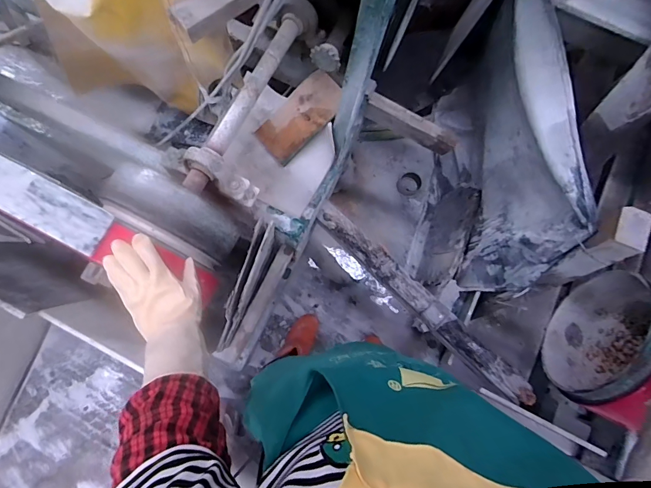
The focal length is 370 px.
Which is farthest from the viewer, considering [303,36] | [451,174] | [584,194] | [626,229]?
[451,174]

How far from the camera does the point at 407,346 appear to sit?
1.303 m

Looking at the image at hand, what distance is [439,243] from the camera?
1333 mm

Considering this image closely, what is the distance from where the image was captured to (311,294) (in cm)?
133.3

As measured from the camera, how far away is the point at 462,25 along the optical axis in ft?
4.582

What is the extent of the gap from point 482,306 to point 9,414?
150.8cm

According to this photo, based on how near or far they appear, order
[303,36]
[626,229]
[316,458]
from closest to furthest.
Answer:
[316,458] → [626,229] → [303,36]

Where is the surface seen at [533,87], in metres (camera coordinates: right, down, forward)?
(0.452, -0.343, 0.847)

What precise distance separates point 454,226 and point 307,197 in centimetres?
56.0

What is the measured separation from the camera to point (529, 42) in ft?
2.742

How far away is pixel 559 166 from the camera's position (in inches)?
31.45

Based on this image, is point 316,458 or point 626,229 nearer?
point 316,458

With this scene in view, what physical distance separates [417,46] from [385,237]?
723mm

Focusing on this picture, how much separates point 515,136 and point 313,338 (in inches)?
32.41

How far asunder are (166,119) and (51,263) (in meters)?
0.738

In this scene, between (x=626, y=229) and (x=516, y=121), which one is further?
(x=516, y=121)

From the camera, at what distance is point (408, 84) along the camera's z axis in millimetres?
1457

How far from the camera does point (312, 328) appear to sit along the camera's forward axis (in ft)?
4.133

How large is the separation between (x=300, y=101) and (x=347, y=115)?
8.68 inches

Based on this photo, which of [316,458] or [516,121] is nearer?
[316,458]

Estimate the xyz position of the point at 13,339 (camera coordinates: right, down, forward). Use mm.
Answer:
(-969, 297, 1084)

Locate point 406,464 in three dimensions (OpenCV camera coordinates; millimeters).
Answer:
(53, 145, 249)

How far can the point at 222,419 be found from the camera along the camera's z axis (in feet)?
2.648
